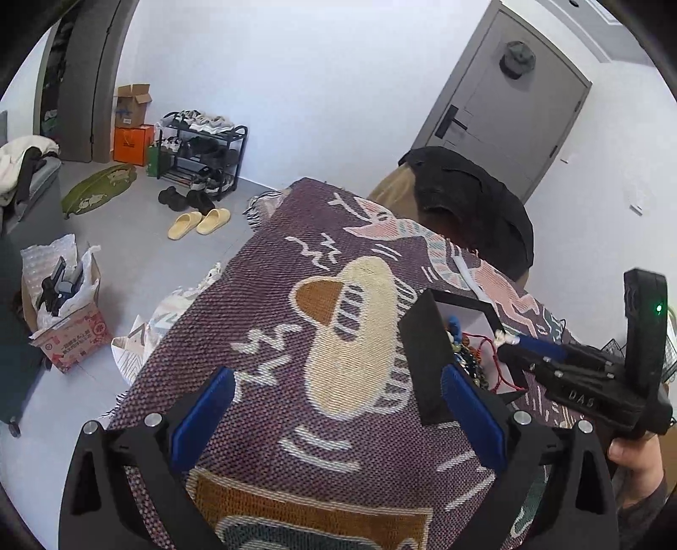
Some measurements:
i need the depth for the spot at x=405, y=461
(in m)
Looks like 0.172 meters.

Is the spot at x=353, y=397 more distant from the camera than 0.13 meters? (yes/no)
Yes.

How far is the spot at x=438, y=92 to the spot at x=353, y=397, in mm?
Looks like 1659 millimeters.

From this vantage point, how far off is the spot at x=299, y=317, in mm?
I'd say 235 millimeters.

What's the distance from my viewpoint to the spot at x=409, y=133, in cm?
Its depth is about 134.0 centimeters.

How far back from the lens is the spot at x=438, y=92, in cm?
Roughly 112.0 centimeters.

